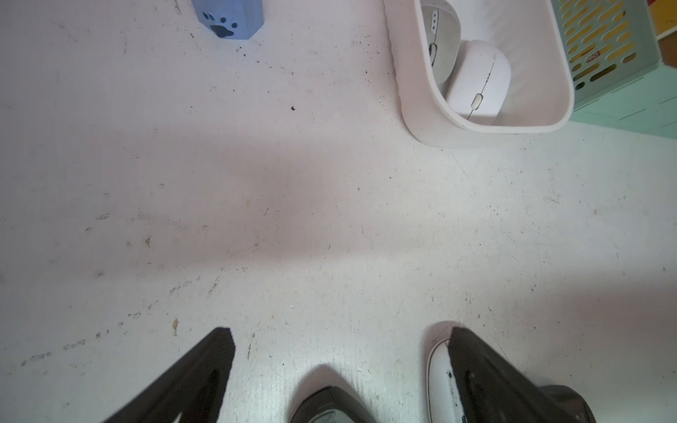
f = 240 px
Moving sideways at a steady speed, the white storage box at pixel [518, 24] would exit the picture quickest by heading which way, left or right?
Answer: right
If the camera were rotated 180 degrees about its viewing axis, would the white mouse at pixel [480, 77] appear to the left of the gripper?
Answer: yes
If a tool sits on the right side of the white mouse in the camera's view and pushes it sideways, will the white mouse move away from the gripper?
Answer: no
